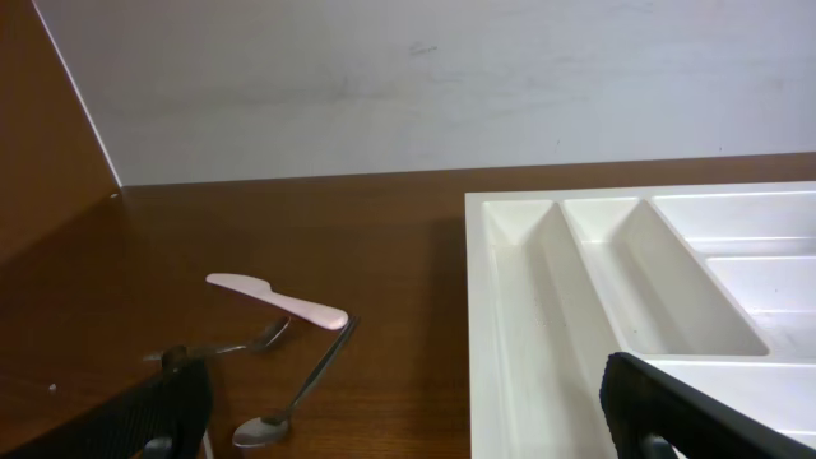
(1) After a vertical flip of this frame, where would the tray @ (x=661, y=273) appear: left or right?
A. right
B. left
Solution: A.
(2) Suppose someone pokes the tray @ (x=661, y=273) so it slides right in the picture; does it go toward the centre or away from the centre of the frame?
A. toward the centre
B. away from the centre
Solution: B.
